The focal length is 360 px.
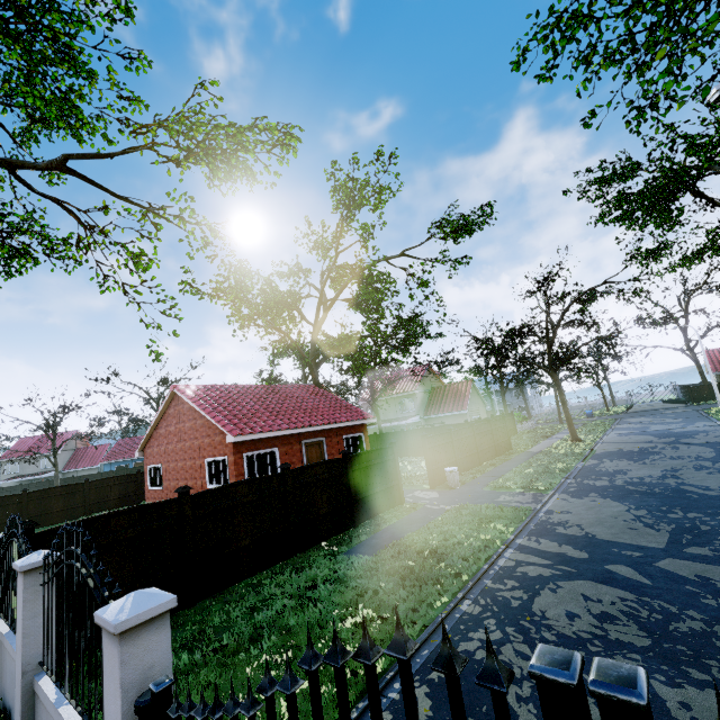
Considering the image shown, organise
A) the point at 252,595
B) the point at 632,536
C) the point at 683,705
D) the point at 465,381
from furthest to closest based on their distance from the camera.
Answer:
the point at 465,381
the point at 632,536
the point at 252,595
the point at 683,705

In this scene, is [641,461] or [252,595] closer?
[252,595]

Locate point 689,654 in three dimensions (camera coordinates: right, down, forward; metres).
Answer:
(4.33, 3.87, 4.74)

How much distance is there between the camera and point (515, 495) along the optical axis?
548 inches

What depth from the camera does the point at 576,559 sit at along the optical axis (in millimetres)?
7938

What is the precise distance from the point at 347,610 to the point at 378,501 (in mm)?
6403

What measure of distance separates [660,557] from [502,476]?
10296 millimetres

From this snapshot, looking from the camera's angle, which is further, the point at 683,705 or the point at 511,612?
the point at 511,612

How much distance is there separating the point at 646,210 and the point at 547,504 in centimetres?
3485

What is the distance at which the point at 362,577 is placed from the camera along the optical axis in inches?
329

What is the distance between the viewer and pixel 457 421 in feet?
129

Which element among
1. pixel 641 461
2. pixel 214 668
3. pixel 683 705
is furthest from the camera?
pixel 641 461

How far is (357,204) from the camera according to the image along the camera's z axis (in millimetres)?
28250

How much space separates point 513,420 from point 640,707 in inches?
1595

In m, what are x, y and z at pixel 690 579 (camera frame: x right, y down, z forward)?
(5.93, 3.95, 6.46)

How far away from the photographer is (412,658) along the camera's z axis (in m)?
5.53

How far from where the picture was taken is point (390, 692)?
491 cm

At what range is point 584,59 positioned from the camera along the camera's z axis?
962 centimetres

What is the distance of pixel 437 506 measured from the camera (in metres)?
13.8

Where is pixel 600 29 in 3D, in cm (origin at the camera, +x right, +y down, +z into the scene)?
(650, -894, 974)

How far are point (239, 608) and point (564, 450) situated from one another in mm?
21940

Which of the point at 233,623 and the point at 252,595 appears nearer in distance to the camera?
the point at 233,623

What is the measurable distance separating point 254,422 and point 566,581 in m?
14.3
